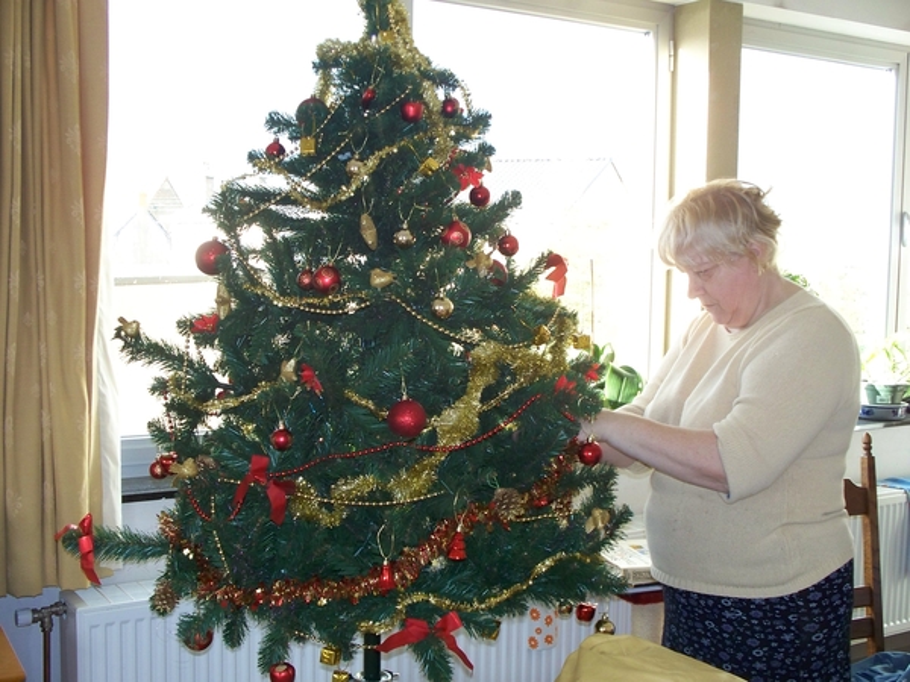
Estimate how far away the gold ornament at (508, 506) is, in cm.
193.0
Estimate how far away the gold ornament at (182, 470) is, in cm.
208.0
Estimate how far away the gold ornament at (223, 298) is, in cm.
207.0
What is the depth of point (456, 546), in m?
1.826
